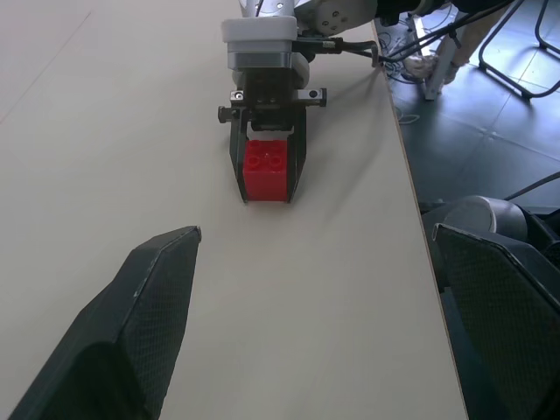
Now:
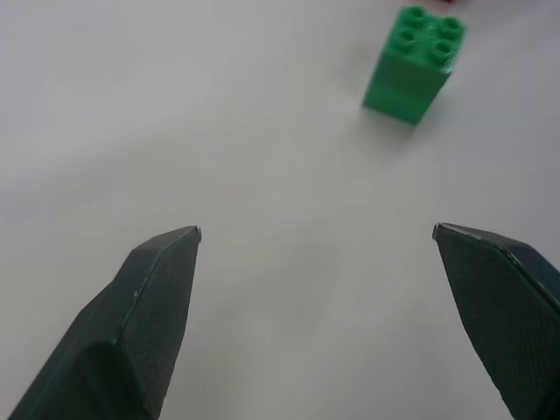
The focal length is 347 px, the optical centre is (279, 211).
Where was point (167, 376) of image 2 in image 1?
on the gripper
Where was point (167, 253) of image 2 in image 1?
on the gripper
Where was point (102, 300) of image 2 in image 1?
on the gripper
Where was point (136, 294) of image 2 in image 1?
on the gripper
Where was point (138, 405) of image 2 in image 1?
on the gripper
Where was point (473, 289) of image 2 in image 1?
on the gripper
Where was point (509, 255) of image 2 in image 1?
on the gripper
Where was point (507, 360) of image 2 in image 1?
on the gripper
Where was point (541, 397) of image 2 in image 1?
on the gripper
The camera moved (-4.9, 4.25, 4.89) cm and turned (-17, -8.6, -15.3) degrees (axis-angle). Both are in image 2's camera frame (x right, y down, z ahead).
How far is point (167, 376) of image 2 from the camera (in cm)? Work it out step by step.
Match in image 1: it moves with the camera, so can't triangulate
Depth by eye ≈ 7.3 cm
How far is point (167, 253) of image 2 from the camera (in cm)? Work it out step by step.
Match in image 1: it moves with the camera, so can't triangulate
Depth by eye ≈ 7.6 cm
